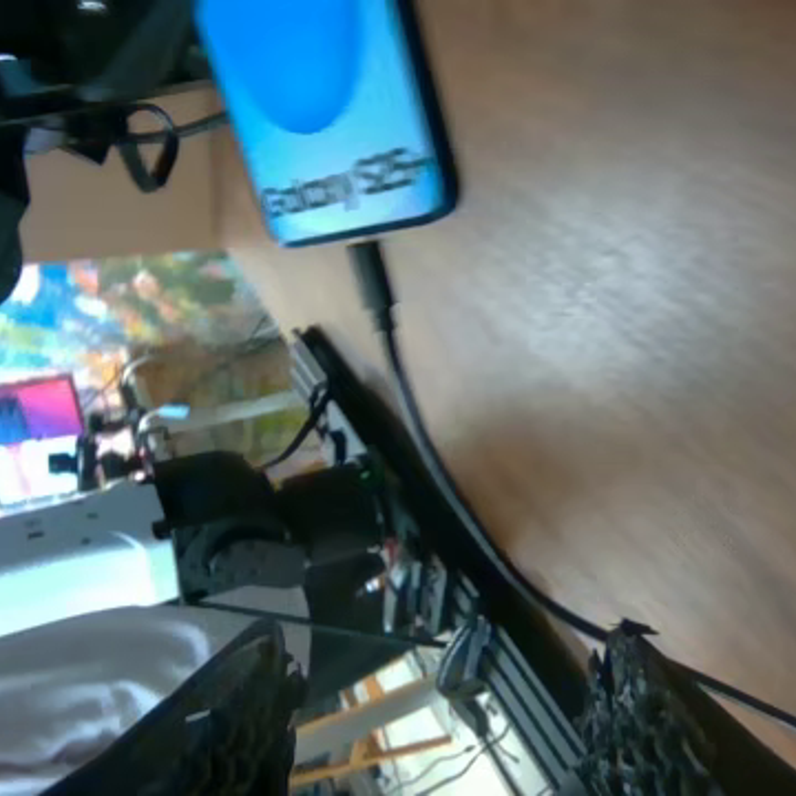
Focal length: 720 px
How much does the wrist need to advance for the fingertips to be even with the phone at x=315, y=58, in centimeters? 11.1
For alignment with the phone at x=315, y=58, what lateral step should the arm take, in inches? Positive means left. +1.3
